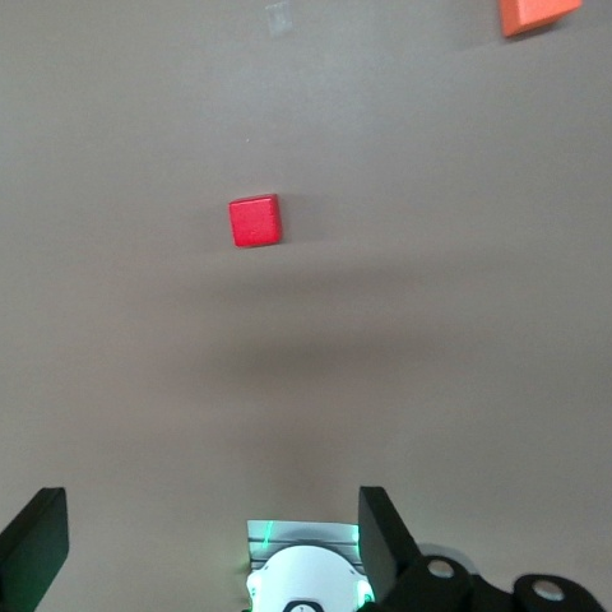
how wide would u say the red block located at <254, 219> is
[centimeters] 5.4 cm
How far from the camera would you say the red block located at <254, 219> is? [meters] 0.539 m
